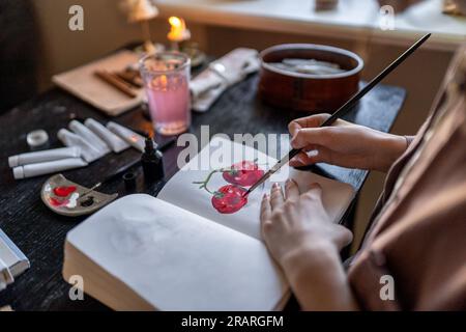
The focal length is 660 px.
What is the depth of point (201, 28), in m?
1.288
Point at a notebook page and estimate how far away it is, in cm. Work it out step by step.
Location: (179, 256)
Edge pixels: (76, 227), (285, 292)
Apparent size = sqrt((285 - 76)^2 + (292 - 227)^2) = 219 px
Physical size: about 20.6 cm
Distance = focal length * physical size / apparent size = 660 * 20.6 / 219 = 62.1 cm
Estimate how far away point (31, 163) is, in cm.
79.7
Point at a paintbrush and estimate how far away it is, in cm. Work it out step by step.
Location: (343, 110)
Edge pixels: (243, 195), (430, 33)
Apparent size = sqrt((430 - 243)^2 + (195 - 33)^2) = 247 px
Physical size: about 27.5 cm
Distance = focal length * physical size / apparent size = 660 * 27.5 / 247 = 73.5 cm
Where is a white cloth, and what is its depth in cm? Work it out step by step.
Location: (222, 77)
Edge pixels: (192, 101), (256, 51)
Apparent size = sqrt((256 - 192)^2 + (101 - 51)^2) = 81 px
Physical size: about 12.0 cm
Distance = focal length * physical size / apparent size = 660 * 12.0 / 81 = 97.8 cm
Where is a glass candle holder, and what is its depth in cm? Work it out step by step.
Location: (168, 90)
Edge pixels: (163, 52), (173, 134)
Apparent size = sqrt((173 - 163)^2 + (134 - 52)^2) = 83 px
Physical size: about 10.7 cm
Distance = focal length * physical size / apparent size = 660 * 10.7 / 83 = 85.1 cm
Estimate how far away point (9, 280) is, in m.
0.637
